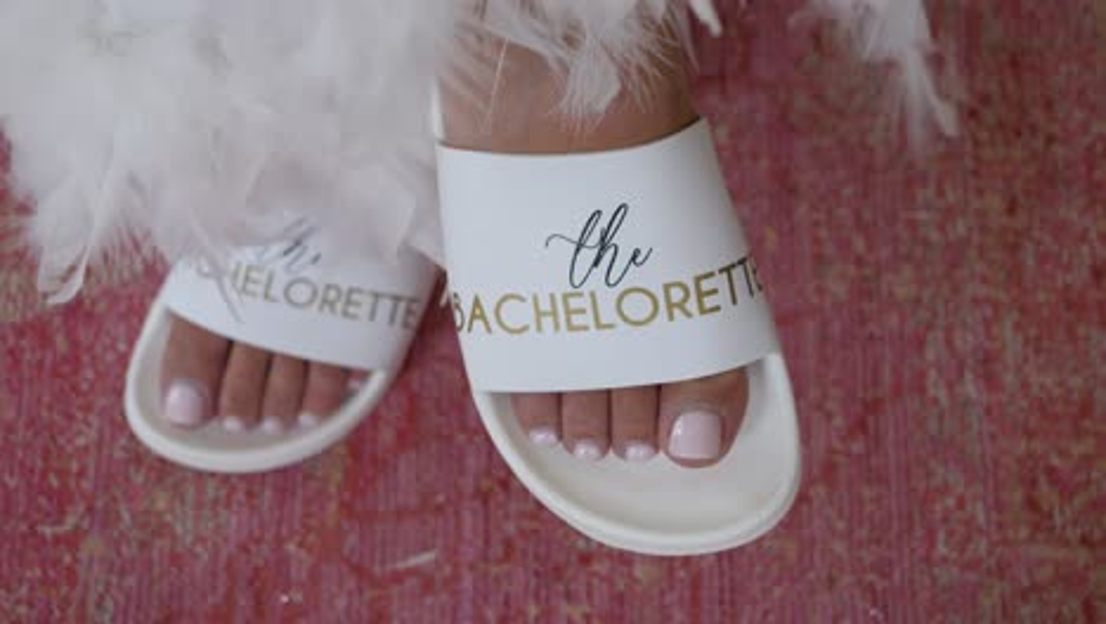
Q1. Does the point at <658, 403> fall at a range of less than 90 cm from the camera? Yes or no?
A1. yes

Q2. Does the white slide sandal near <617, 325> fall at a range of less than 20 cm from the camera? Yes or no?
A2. no

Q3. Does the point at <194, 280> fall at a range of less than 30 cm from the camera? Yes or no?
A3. no

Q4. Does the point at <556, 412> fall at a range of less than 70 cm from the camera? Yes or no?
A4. yes

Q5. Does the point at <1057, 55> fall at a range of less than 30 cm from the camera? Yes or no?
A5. no

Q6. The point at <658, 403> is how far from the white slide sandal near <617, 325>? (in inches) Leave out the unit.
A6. 1.6

